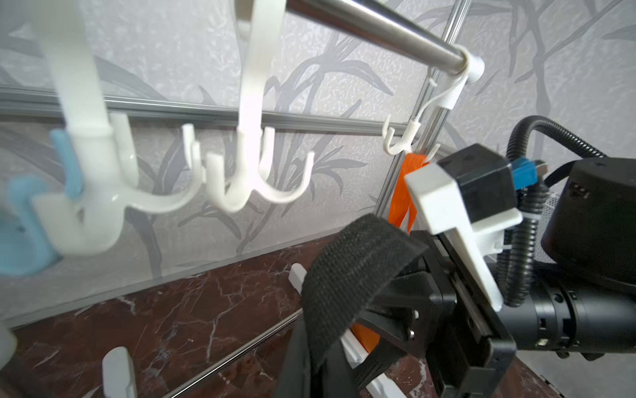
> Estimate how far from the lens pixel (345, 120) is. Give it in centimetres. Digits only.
63
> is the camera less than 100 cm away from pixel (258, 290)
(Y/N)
Y
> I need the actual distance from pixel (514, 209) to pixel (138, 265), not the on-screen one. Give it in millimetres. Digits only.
681
